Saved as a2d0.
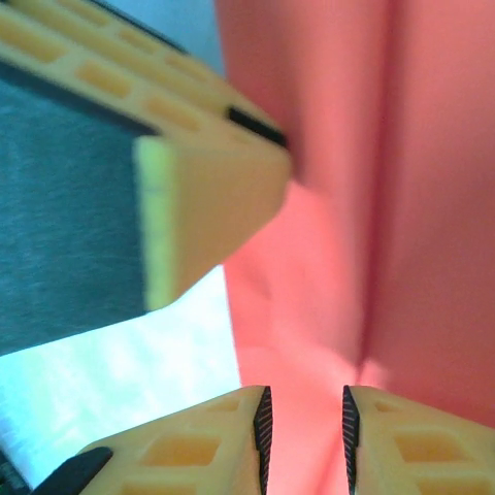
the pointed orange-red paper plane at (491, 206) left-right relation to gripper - right
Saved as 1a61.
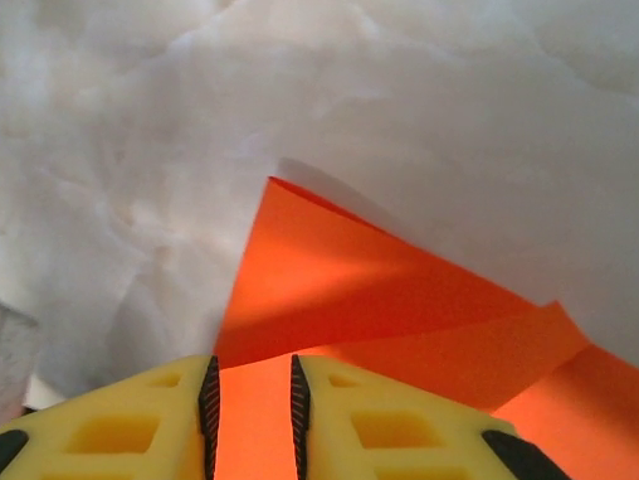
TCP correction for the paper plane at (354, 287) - 0.023 metres right, 0.001 metres up
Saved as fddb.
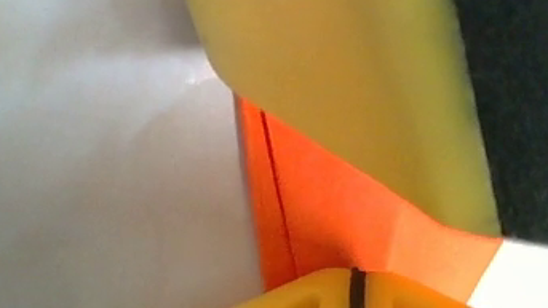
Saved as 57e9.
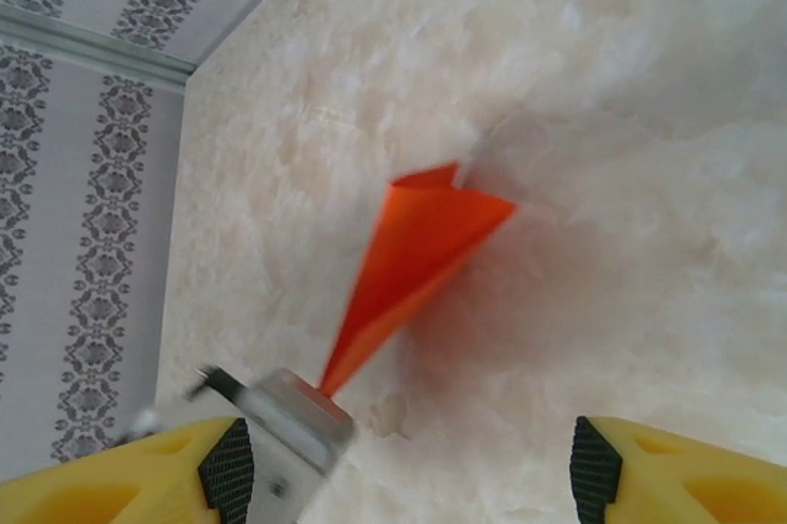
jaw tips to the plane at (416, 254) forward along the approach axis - 0.190 metres
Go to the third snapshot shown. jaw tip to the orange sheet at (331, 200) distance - 0.017 metres
